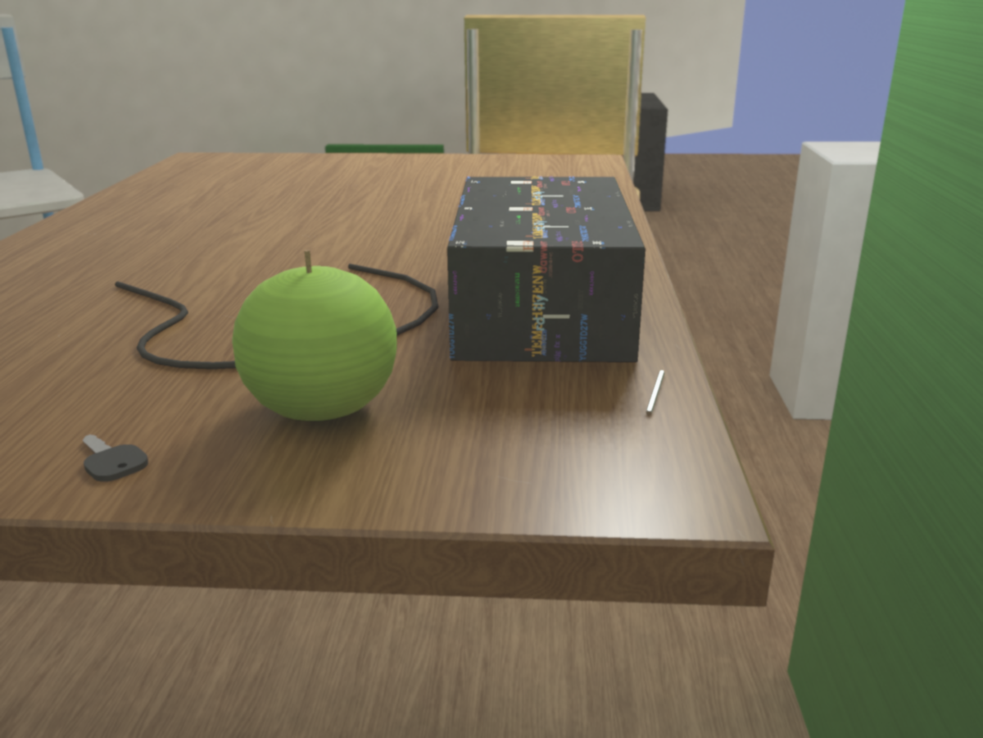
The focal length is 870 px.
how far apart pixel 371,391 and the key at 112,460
113mm
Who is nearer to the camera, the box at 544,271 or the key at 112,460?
the key
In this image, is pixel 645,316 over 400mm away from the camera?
yes
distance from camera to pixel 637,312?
453mm
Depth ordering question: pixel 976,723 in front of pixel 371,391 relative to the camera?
no
